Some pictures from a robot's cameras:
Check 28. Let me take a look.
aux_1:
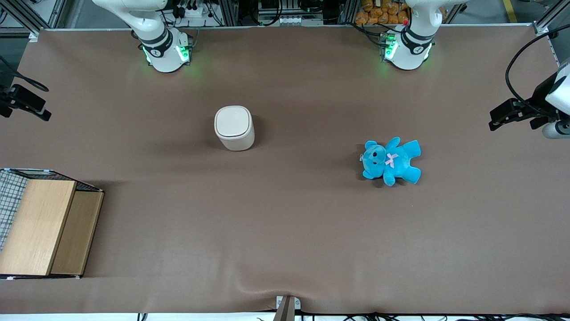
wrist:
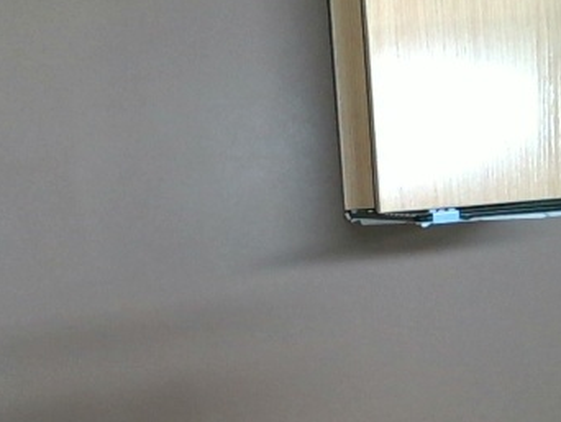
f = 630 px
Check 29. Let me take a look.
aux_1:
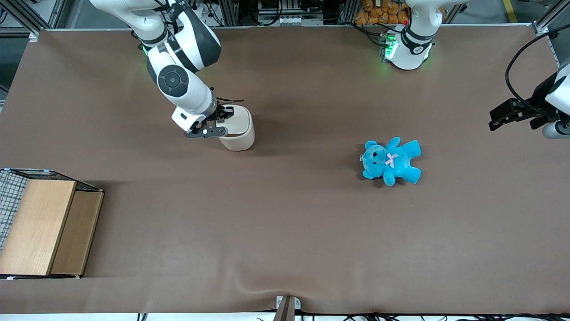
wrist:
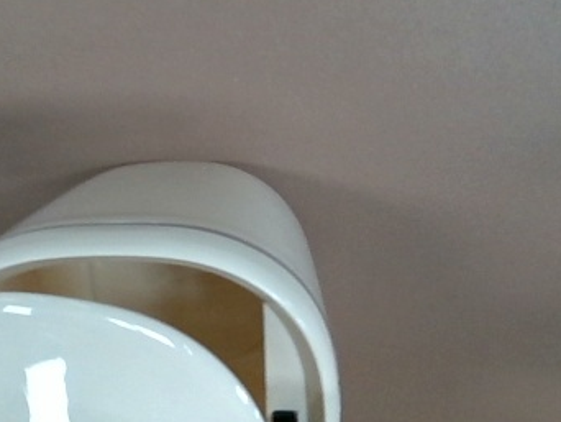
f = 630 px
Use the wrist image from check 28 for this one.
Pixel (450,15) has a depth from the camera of 46.8 centimeters.
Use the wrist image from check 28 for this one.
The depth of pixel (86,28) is 60.4 centimeters.
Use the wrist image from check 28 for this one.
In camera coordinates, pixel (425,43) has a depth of 46.6 centimeters.
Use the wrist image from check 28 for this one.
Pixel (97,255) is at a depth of 60.3 centimeters.
